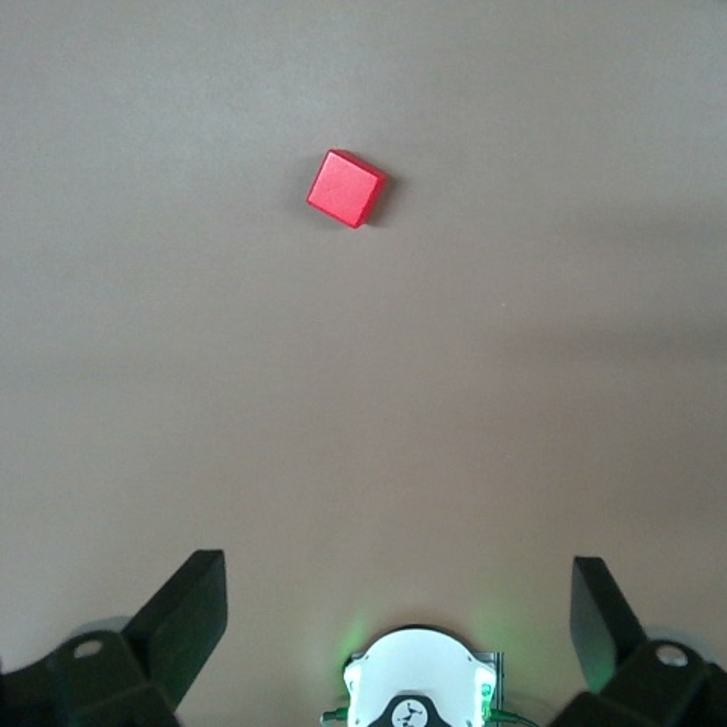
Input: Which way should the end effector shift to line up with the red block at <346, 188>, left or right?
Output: Hmm, left.
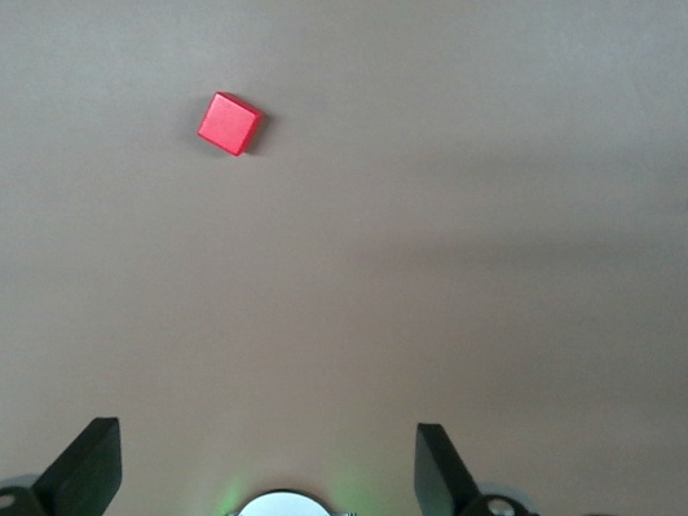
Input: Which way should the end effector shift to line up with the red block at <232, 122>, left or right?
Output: Hmm, left.
